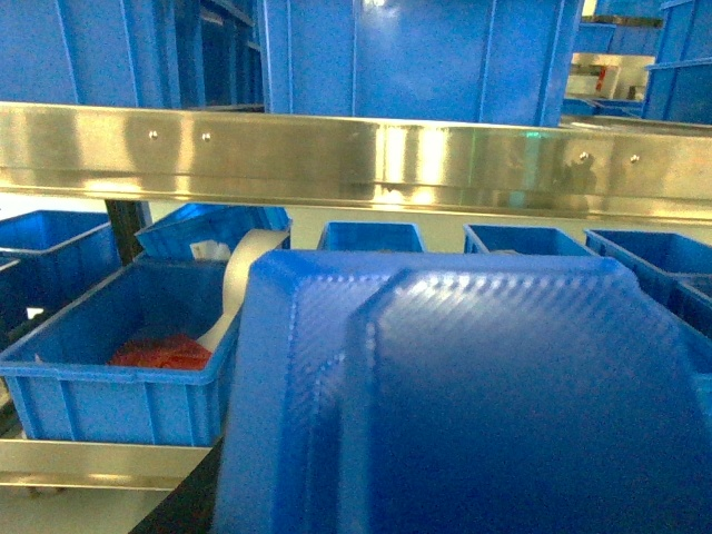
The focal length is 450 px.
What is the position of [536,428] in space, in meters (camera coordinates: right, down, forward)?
(0.023, 0.020, 0.060)

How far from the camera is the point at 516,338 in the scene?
0.067m

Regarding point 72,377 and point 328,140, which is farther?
point 72,377

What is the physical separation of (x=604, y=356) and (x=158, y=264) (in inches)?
46.75

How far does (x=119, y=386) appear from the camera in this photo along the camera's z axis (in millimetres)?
703

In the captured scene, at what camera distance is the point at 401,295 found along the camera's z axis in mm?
66

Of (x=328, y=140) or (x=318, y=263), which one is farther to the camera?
(x=328, y=140)

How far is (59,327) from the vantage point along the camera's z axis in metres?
0.824

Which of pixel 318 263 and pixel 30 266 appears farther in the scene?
pixel 30 266

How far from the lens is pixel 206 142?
0.471 meters

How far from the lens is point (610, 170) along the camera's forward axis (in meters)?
0.497

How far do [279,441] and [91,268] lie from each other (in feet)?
4.790

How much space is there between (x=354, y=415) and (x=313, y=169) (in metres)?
0.453

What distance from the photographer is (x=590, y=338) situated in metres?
0.067

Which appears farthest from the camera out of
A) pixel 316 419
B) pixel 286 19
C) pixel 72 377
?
pixel 72 377

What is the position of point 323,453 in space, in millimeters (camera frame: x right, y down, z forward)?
(-6, 25, 63)

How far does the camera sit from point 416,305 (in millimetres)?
66

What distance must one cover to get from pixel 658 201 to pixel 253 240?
2.829ft

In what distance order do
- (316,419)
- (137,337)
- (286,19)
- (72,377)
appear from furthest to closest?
1. (137,337)
2. (72,377)
3. (286,19)
4. (316,419)

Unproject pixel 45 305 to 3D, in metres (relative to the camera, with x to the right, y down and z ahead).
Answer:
(-0.845, 0.073, 1.178)

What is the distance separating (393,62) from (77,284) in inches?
45.84

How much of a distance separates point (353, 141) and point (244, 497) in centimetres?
44.3

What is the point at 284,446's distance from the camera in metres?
0.063
